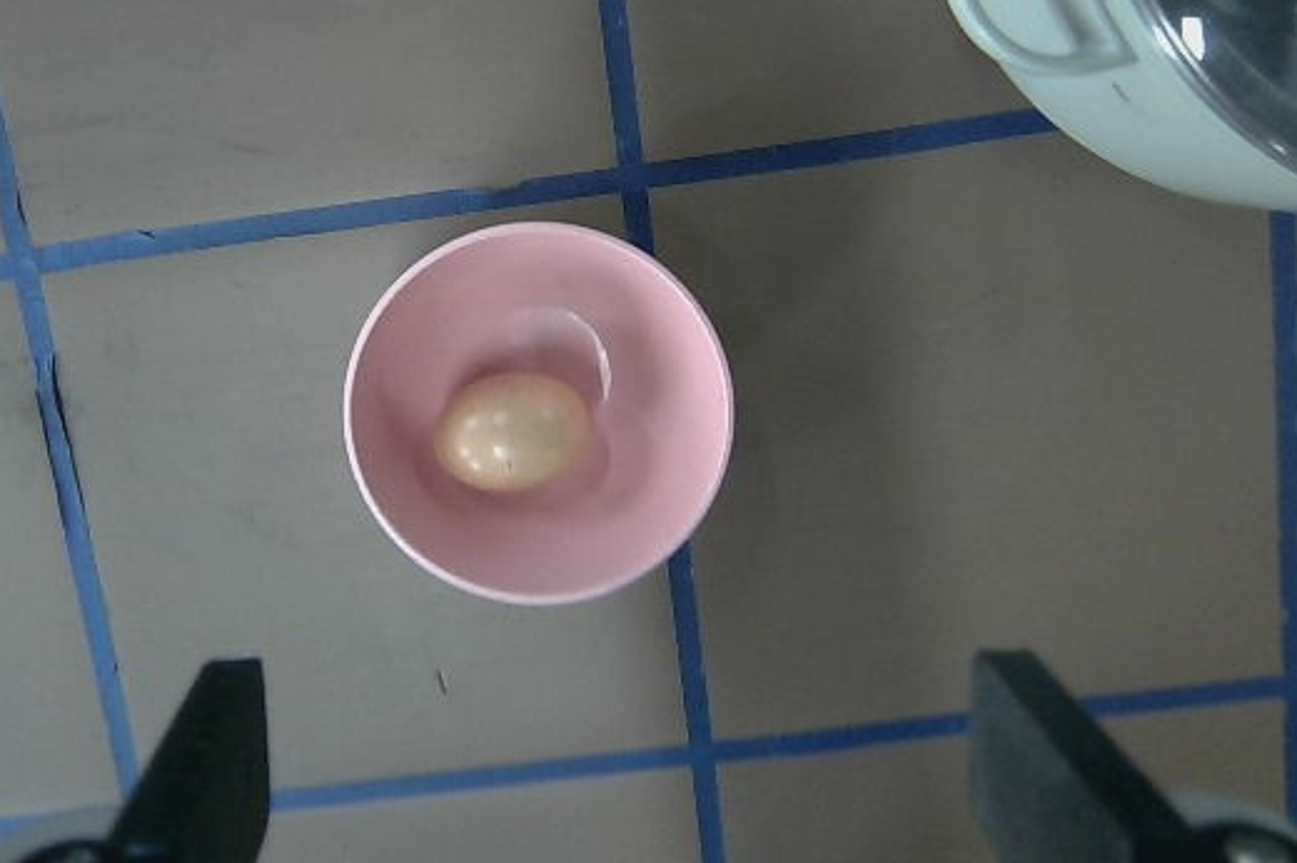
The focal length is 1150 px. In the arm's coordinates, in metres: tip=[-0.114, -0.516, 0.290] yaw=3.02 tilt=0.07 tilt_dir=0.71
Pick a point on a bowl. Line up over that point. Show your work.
Bowl: pixel (554, 300)
Going straight down, the gripper lands at: (587, 306)
Error right in the image ≈ -0.012 m
Error up in the image ≈ 0.002 m
Image right, in the arm's axes = (cos(yaw), sin(yaw)) = (cos(3.02), sin(3.02)) = (-0.993, 0.121)
Image up, in the arm's axes = (-sin(yaw), cos(yaw)) = (-0.121, -0.993)
Move = error right × image right + error up × image up = -0.012 × (-0.993, 0.121) + 0.002 × (-0.121, -0.993) = (0.012, -0.003) m
Goal = tip + move = (-0.114, -0.516) + (0.012, -0.003) = (-0.102, -0.519) m
Distance to move = √(0.012² + (-0.003)²) = 0.012 m
Lined up already (within 0.02 m)? 0.012 < 0.02, so yes
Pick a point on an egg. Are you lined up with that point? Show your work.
Egg: pixel (517, 427)
Going straight down, the gripper lands at: (587, 306)
Error right in the image ≈ -0.026 m
Error up in the image ≈ -0.040 m
Image right, in the arm's axes = (cos(yaw), sin(yaw)) = (cos(3.02), sin(3.02)) = (-0.993, 0.121)
Image up, in the arm's axes = (-sin(yaw), cos(yaw)) = (-0.121, -0.993)
Move = error right × image right + error up × image up = -0.026 × (-0.993, 0.121) + (-0.040) × (-0.121, -0.993) = (0.031, 0.037) m
Goal = tip + move = (-0.114, -0.516) + (0.031, 0.037) = (-0.083, -0.479) m
Distance to move = √(0.031² + 0.037²) = 0.048 m
Lined up (within 0.02 m)? 0.048 ≥ 0.02, so no
